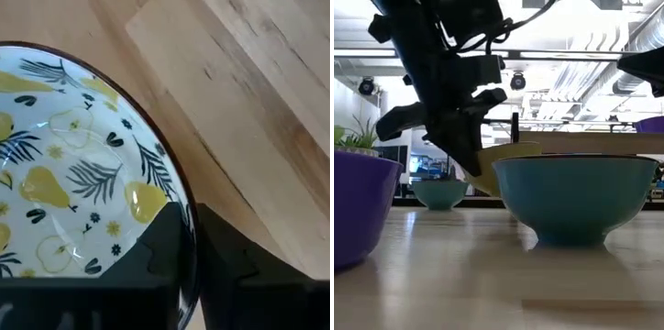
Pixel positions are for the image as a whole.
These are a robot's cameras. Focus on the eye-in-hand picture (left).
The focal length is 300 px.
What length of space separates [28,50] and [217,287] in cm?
10.2

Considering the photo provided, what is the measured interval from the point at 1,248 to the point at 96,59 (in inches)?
4.52

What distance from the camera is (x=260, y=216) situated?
14.2 centimetres

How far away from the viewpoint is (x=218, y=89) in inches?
5.71

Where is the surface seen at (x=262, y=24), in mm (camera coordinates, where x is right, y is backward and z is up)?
(44, -134, 64)

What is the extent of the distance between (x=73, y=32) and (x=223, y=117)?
0.105 meters

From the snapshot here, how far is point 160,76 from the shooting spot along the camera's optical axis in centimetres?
15.7

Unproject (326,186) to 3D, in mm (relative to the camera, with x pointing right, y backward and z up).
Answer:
(71, -130, -10)

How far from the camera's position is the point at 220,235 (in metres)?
0.079

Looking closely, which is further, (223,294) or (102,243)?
(102,243)

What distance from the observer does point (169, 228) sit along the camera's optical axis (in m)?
0.082

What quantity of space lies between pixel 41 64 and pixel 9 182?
6.9cm

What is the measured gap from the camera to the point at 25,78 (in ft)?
0.405

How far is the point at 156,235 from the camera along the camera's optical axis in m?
0.077

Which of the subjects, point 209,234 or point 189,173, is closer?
point 209,234

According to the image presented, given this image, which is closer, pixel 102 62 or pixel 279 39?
pixel 279 39

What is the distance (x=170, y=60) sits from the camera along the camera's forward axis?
15.3 centimetres
